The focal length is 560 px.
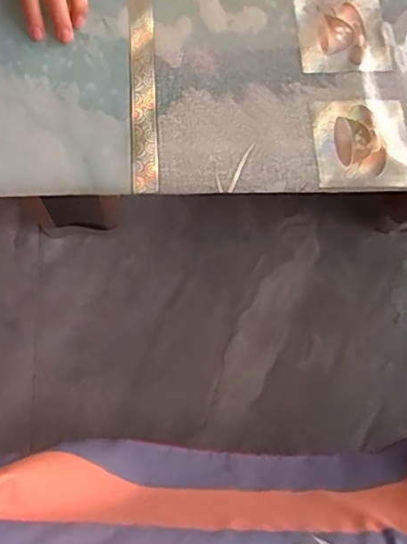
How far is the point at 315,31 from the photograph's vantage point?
0.526 meters

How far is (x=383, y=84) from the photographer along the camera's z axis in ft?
1.712

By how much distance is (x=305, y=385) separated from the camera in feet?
3.109

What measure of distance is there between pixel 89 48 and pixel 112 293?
1.617ft

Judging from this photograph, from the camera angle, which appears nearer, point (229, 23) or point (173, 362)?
point (229, 23)

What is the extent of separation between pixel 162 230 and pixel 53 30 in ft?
1.561

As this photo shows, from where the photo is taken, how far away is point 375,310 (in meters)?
0.981

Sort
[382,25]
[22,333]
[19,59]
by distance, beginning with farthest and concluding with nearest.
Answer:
[22,333] → [382,25] → [19,59]

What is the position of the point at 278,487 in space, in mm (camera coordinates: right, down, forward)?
(73, 221, 678)

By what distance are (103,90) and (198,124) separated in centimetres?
9.3

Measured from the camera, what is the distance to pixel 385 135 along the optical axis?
51.5 centimetres

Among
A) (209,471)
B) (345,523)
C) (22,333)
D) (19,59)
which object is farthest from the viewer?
(22,333)

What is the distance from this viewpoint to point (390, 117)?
516mm

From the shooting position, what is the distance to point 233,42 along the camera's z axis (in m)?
0.511

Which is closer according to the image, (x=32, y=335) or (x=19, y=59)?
(x=19, y=59)

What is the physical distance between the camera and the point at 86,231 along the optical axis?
913 millimetres

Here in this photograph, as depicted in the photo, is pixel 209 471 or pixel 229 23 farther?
pixel 209 471

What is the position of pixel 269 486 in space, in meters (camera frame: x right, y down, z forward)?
(0.064, 0.222, 0.681)

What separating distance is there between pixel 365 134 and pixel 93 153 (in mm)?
244

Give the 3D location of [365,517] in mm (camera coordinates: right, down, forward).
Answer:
(143, 216, 604)

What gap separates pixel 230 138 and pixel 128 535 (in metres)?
0.356

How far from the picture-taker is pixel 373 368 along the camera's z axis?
3.162ft

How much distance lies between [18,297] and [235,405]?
1.230 feet
